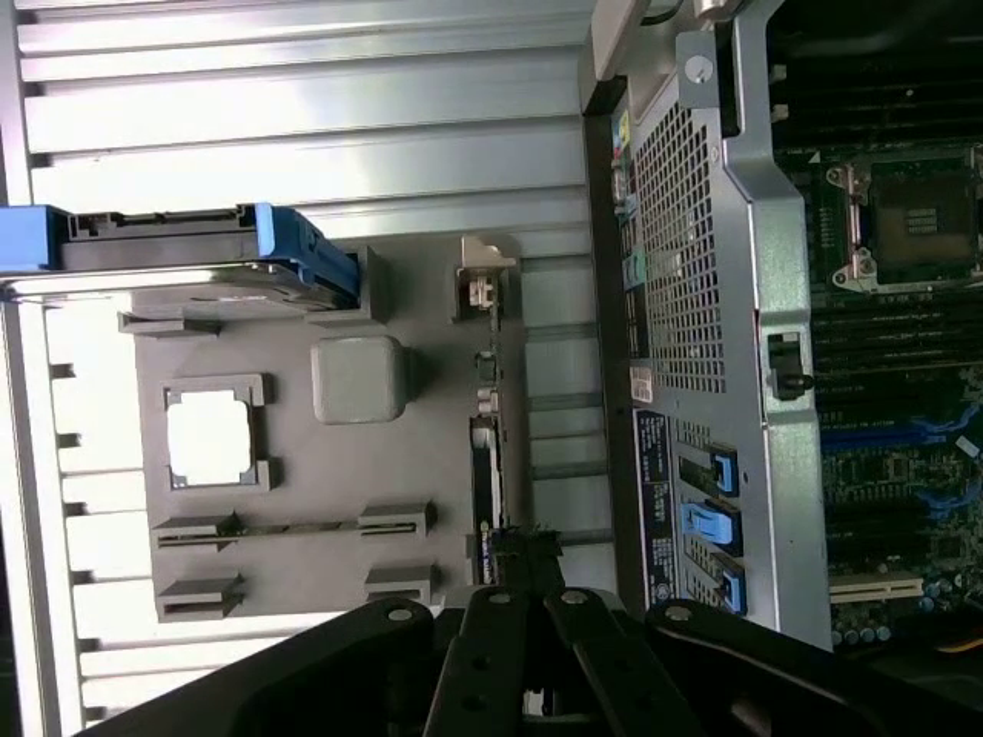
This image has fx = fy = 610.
The grey block seen at [357, 372] has a depth from the camera of 8in.
Straight-line distance, the grey block seen at [357, 372] to the motherboard seen at [893, 214]: 12in.
